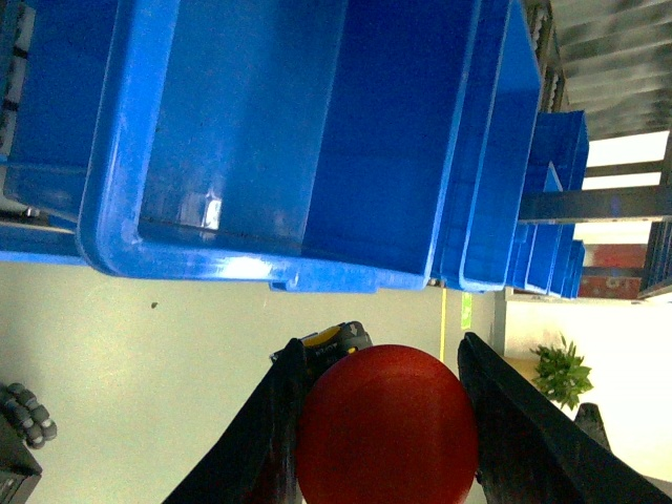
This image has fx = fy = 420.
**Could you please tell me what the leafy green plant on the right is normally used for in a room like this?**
It is normally used as decoration to make an indoor space more pleasant.

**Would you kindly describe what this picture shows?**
A dark gripper holds a round, shiny red object near open blue plastic bins.

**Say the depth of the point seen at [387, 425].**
Roughly 77 mm from the viewpoint.

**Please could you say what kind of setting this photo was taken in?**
An indoor room with a pale floor

